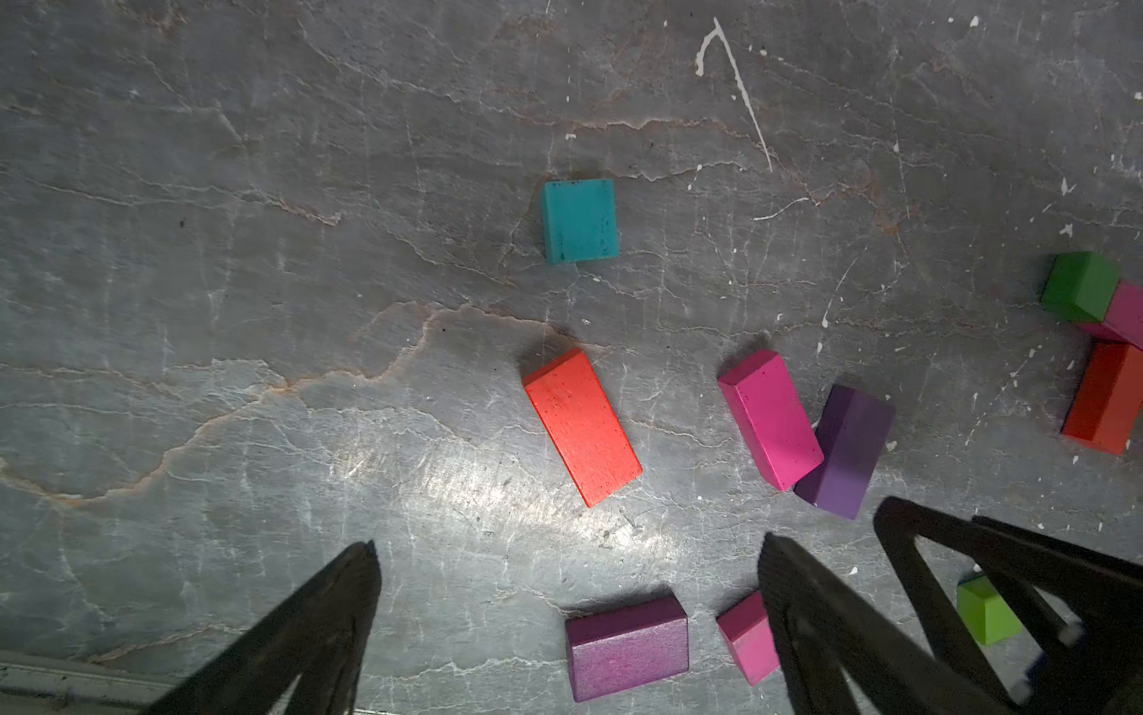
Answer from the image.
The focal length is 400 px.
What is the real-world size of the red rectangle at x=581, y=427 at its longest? 62 mm
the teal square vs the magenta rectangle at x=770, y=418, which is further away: the magenta rectangle
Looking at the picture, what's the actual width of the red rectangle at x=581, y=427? 29 mm
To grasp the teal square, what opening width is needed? 31 mm
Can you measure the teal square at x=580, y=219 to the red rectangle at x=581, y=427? 82 mm
